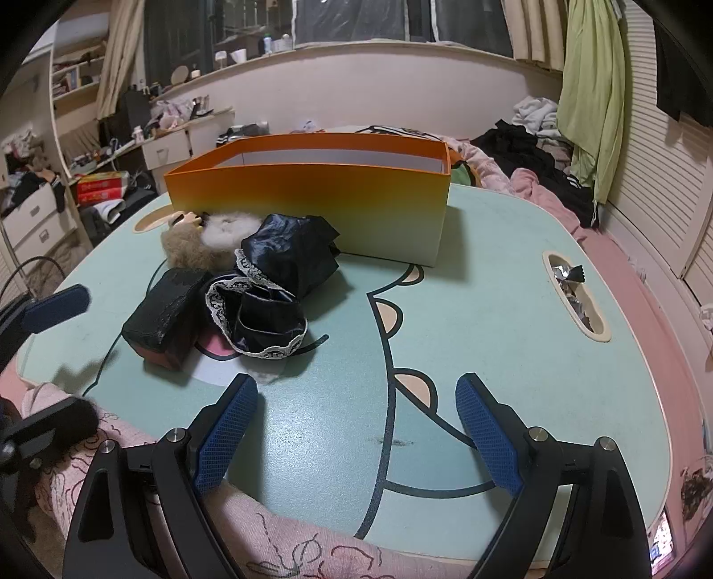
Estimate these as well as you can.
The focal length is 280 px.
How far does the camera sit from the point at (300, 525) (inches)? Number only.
2.9
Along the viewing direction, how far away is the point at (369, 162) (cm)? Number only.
25.7
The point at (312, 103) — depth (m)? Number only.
1.163
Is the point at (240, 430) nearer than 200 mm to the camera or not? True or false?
true
